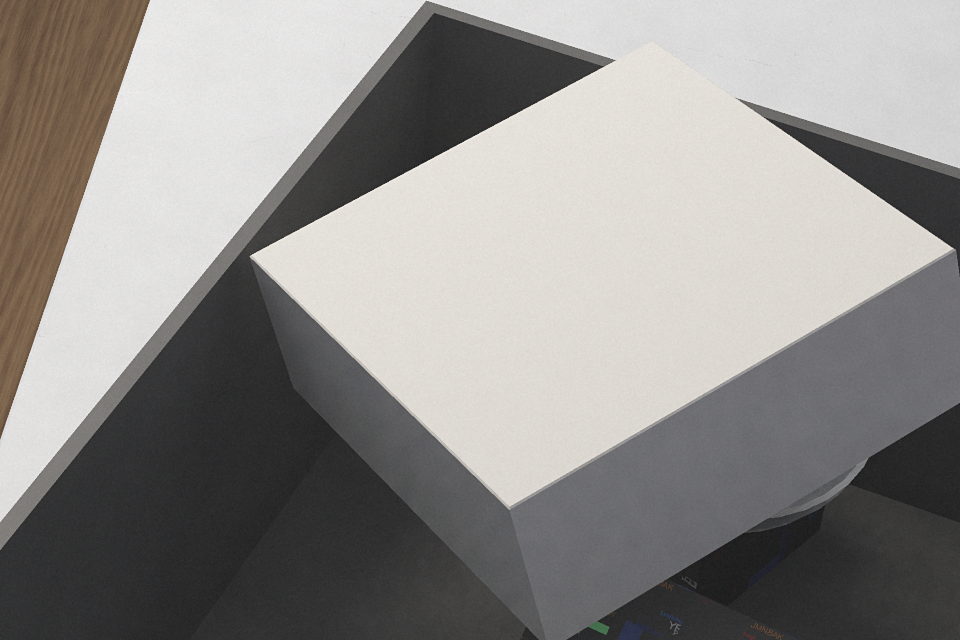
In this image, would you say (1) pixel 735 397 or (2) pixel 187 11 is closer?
(1) pixel 735 397

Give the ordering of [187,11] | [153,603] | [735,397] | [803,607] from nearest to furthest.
[735,397] → [153,603] → [803,607] → [187,11]

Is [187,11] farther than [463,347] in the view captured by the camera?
Yes

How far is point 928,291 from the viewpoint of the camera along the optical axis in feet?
3.915

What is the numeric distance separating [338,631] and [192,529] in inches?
4.17

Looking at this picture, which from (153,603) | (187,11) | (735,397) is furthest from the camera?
(187,11)

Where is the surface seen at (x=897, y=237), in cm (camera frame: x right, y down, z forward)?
(17.7, -3.5, 120.4)

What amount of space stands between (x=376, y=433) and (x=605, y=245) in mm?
130

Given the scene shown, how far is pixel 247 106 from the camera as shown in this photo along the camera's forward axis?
173.9cm

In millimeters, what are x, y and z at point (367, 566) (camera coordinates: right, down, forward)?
(-57, 126, 1450)

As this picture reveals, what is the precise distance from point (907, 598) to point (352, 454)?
30.1 centimetres

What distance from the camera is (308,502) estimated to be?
1482mm

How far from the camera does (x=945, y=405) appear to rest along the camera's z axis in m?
1.233

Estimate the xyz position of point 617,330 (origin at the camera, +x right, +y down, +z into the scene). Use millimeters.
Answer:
(58, 4, 1196)

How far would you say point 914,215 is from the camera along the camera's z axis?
1400 millimetres

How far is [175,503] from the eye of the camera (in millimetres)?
1320

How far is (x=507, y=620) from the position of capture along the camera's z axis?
143.0 centimetres

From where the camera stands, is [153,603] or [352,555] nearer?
[153,603]

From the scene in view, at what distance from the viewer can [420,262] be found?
49.67 inches

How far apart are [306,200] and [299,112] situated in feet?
1.280

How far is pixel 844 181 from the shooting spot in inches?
48.88

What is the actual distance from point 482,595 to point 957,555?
10.01 inches

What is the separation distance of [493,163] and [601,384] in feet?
0.573
